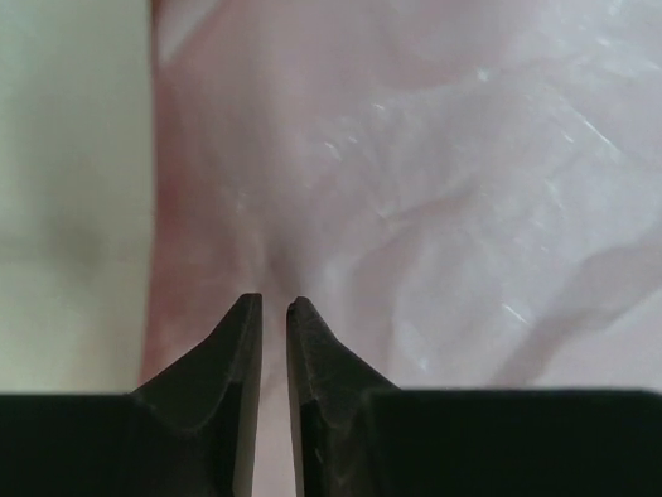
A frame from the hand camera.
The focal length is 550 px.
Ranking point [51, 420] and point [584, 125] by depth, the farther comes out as point [584, 125].
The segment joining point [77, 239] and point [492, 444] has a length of 14.4 cm.
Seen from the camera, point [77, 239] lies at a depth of 15.1 cm.
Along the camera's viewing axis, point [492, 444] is 3.3 cm out.
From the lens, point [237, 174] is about 14.6 cm away.
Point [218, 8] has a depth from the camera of 13.3 cm.
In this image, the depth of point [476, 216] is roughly 15.2 cm.
